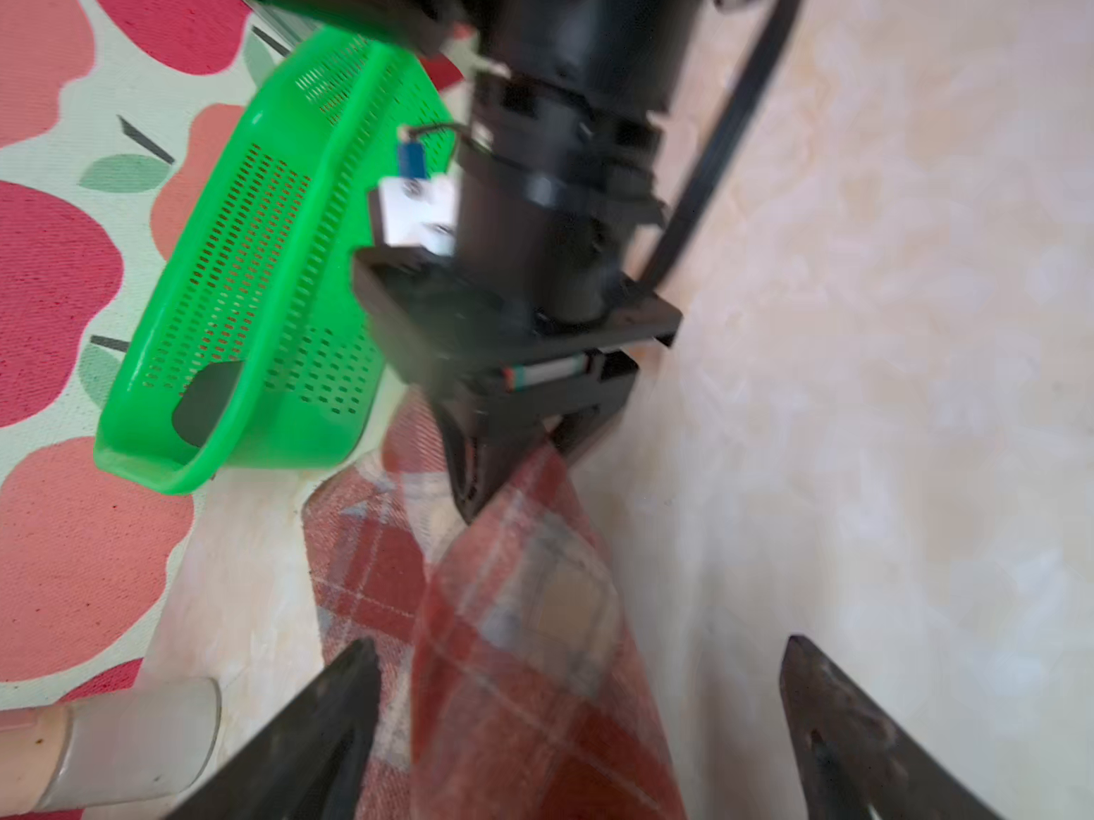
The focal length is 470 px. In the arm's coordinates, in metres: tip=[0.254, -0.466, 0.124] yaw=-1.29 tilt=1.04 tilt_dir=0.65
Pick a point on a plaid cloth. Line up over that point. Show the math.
Plaid cloth: at (533, 669)
Where the gripper would land: (735, 649)
Gap right in the picture ≈ -0.044 m
Gap up in the picture ≈ -0.005 m
Picture right, in the arm's axes = (cos(yaw), sin(yaw)) = (cos(-1.29), sin(-1.29)) = (0.277, -0.961)
Picture up, in the arm's axes = (-sin(yaw), cos(yaw)) = (0.961, 0.277)
Move = gap right × picture right + gap up × picture up = -0.044 × (0.277, -0.961) + (-0.005) × (0.961, 0.277) = (-0.017, 0.041) m
Goal = tip + move = (0.254, -0.466) + (-0.017, 0.041) = (0.237, -0.425) m
Distance to move = √((-0.017)² + 0.041²) = 0.044 m
Already lined up (within 0.02 m)? 0.044 ≥ 0.02, so no
